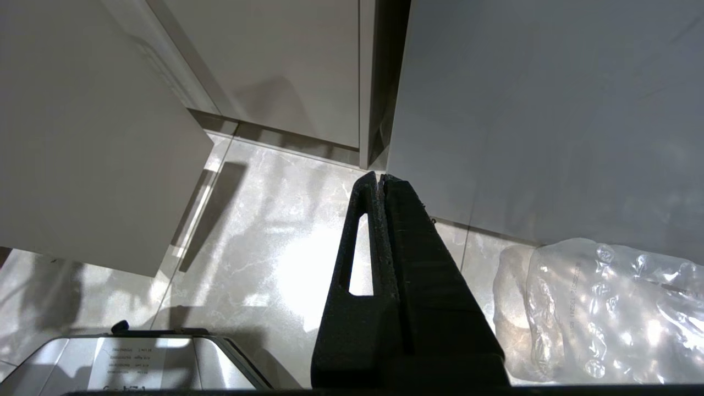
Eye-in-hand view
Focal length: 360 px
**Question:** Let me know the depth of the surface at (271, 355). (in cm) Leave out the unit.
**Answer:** 73.7

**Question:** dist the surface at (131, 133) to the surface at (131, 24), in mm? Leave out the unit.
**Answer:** 183

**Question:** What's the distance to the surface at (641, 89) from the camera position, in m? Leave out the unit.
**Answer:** 0.302

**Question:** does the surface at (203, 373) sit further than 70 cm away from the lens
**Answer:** Nope

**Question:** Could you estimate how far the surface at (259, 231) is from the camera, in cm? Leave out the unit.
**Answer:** 81.2

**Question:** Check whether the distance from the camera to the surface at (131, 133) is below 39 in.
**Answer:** Yep

